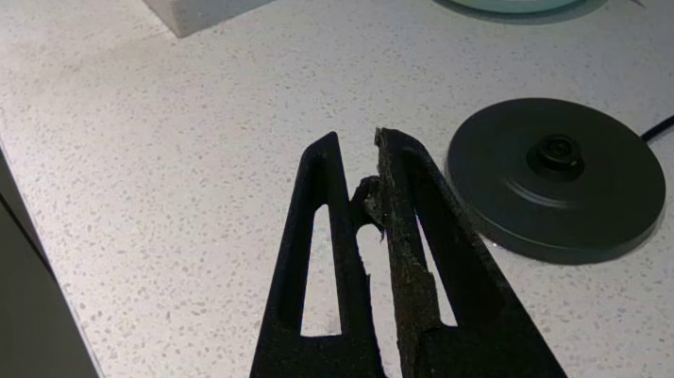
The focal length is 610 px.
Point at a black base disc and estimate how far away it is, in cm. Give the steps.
Location: (558, 178)
Edges: (449, 147), (661, 214)
Span in pixels = √((661 - 449)² + (214 - 147)²) = 222 px
Actual span ≈ 13.3 cm
Depth = focal length · actual span / span in pixels = 610 · 13.3 / 222 = 36.5 cm
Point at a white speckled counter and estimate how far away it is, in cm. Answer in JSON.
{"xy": [170, 127], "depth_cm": 45.3}
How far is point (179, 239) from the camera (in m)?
0.38
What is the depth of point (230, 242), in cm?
37.7
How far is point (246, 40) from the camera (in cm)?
52.5
